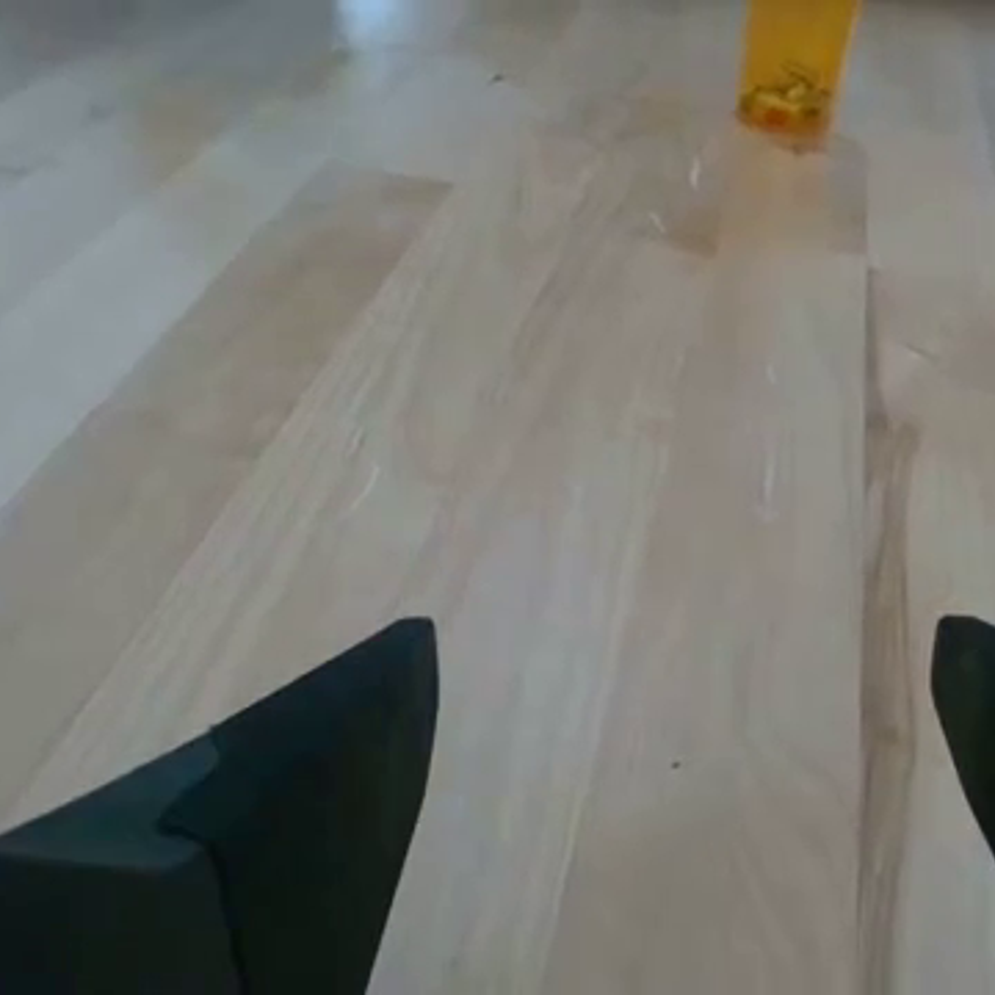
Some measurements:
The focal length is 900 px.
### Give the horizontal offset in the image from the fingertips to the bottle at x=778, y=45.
My estimate is 5.1 cm to the right.

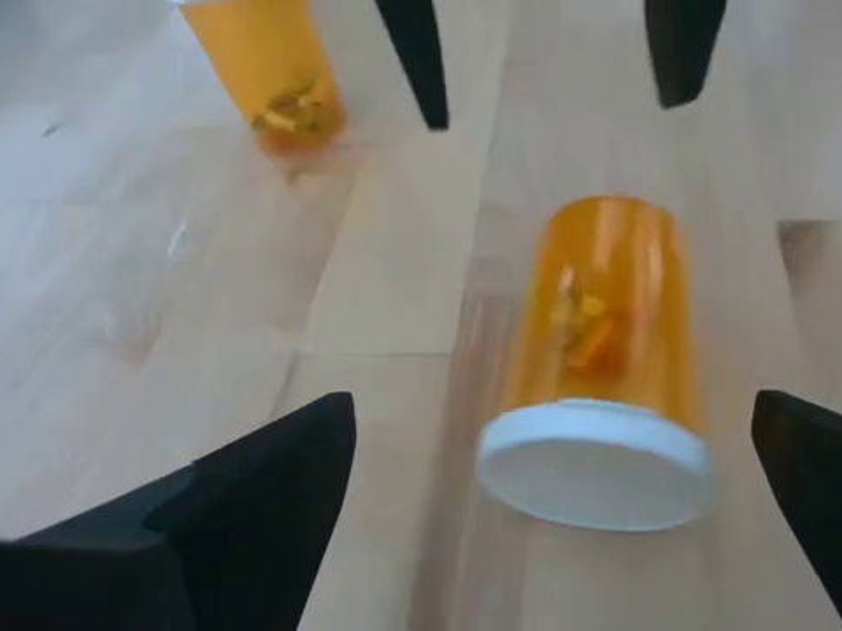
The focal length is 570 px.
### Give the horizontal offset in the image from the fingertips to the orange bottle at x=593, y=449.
My estimate is 0.5 cm to the right.

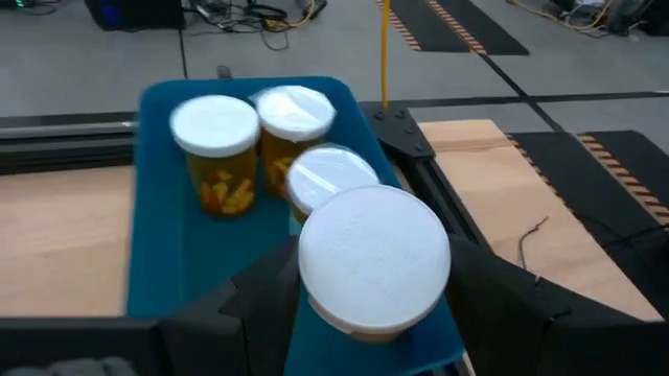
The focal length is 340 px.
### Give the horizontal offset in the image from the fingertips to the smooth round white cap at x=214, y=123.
My estimate is 7.4 cm to the left.

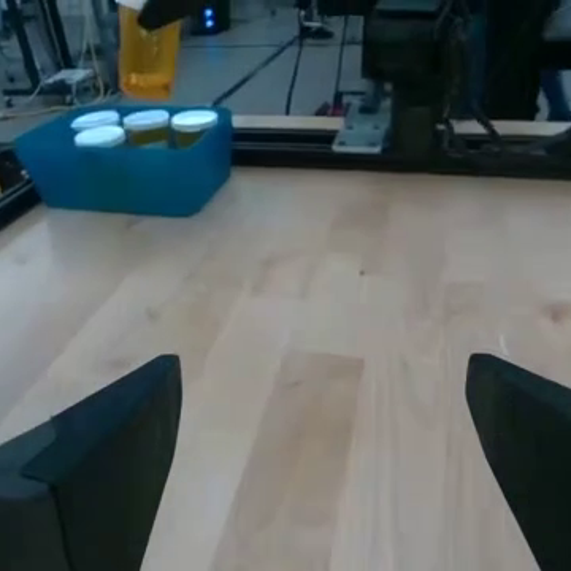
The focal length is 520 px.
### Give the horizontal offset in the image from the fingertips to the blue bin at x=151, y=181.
My estimate is 12.6 cm to the left.

